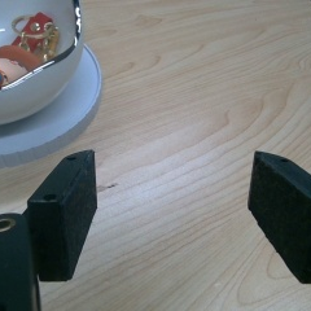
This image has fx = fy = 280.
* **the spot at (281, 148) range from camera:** 338 mm
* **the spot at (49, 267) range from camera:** 73 mm
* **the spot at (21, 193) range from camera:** 237 mm
